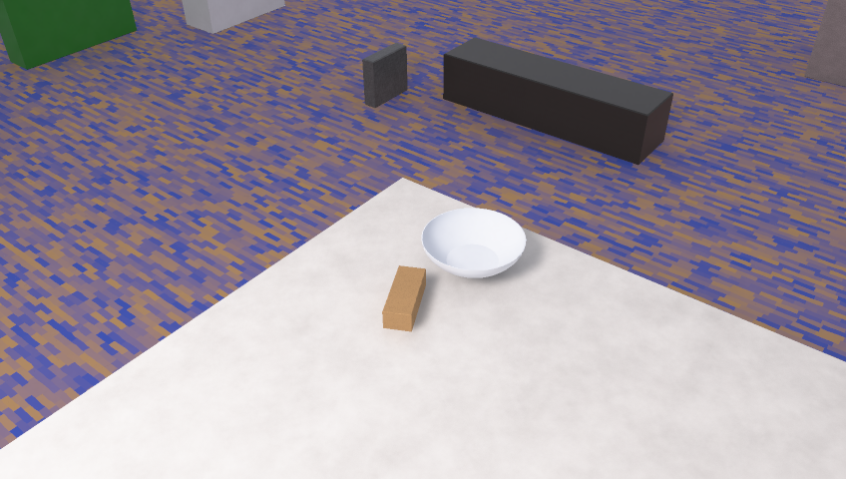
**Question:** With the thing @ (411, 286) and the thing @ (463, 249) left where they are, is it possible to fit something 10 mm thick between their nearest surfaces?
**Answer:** Yes.

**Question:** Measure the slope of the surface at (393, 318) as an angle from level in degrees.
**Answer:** 89

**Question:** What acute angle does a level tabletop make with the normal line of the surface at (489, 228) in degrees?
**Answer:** 44

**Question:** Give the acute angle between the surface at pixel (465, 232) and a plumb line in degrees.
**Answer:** 50

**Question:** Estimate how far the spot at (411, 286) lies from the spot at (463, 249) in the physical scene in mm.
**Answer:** 155

